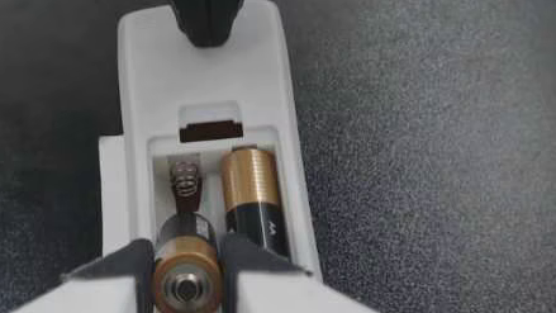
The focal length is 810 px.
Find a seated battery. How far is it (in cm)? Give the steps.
Location: (255, 202)
Edges: (225, 206), (279, 199)
Apparent span = sqrt((279 - 225)^2 + (206 - 199)^2) = 54 px
Real span: about 1.3 cm
Depth = focal length * real span / apparent span = 810 * 1.3 / 54 = 19.5 cm
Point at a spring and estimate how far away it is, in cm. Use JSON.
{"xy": [183, 179], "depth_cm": 20.3}
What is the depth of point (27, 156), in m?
0.233
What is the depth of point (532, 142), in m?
0.225
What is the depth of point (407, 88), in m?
0.236
